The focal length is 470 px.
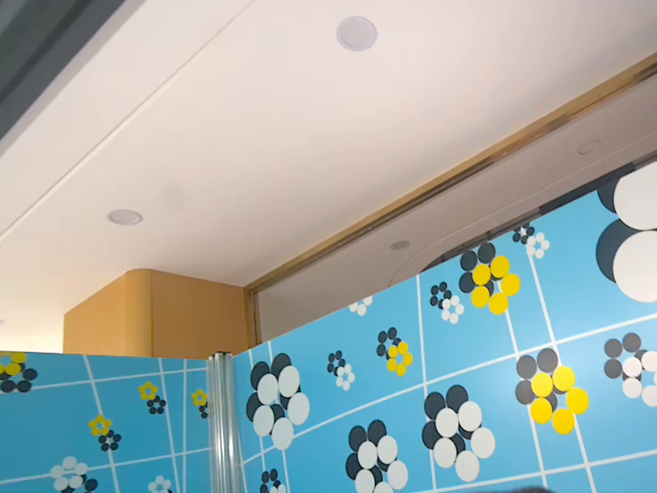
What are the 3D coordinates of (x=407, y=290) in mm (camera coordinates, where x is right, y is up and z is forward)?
(143, -72, 820)

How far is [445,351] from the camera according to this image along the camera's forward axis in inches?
29.06

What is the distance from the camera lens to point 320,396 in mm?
903

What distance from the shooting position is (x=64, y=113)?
2.069 meters

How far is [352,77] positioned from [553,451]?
64.51 inches

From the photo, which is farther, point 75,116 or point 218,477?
point 75,116

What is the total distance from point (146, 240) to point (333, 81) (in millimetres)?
1404

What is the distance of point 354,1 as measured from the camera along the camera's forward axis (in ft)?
5.473

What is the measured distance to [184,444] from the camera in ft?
3.230

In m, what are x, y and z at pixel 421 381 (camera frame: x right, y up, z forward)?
(0.155, -0.208, 0.757)

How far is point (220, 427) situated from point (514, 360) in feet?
2.045

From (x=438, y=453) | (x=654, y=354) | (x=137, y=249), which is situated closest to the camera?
(x=654, y=354)

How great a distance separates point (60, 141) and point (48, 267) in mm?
1036

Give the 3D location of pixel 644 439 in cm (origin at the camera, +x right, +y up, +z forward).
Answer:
(39.1, -22.8, 49.5)

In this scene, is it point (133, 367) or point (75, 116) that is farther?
point (75, 116)

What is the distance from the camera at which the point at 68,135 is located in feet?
7.099

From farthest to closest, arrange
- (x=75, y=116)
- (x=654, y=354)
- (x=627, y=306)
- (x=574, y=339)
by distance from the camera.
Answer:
(x=75, y=116), (x=574, y=339), (x=627, y=306), (x=654, y=354)

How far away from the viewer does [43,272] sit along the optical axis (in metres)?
3.047

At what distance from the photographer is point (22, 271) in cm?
302.3

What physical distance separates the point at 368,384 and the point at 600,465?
41.1 centimetres

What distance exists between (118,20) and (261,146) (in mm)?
649

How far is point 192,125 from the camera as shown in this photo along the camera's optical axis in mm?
2136
